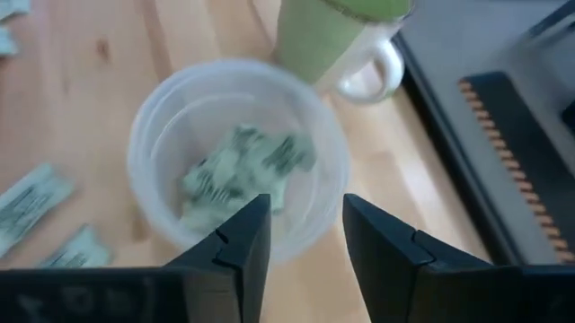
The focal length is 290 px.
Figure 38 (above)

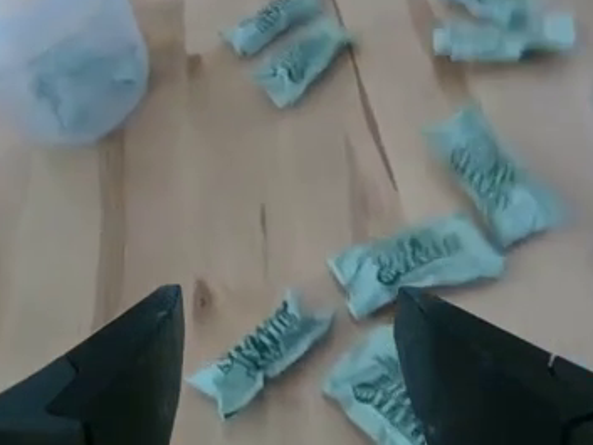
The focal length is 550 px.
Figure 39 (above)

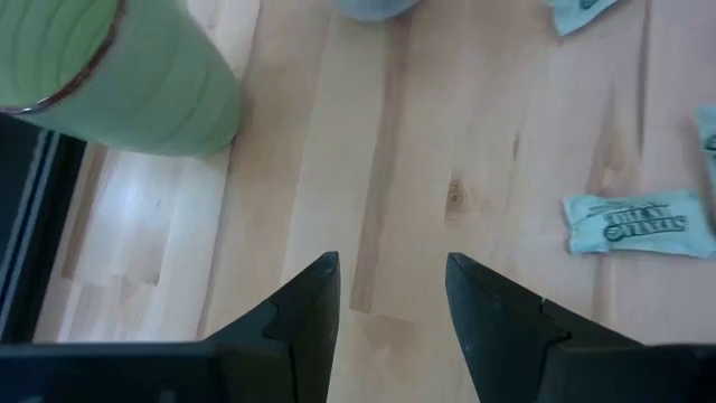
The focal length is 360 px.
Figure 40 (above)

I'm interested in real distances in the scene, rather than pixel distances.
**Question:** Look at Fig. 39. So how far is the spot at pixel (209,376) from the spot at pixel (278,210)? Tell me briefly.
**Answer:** Roughly 7.7 cm in a straight line.

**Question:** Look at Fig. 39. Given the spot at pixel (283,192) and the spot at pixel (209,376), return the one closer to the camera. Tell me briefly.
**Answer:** The spot at pixel (209,376) sits closer.

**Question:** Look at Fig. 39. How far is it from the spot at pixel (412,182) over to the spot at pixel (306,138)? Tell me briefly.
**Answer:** About 5.3 cm, straight-line.

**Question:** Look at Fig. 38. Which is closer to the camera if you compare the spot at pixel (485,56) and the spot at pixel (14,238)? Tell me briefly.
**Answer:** That's the spot at pixel (14,238).

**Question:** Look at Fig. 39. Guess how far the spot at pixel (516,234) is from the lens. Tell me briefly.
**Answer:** Somewhere near 19.9 cm.

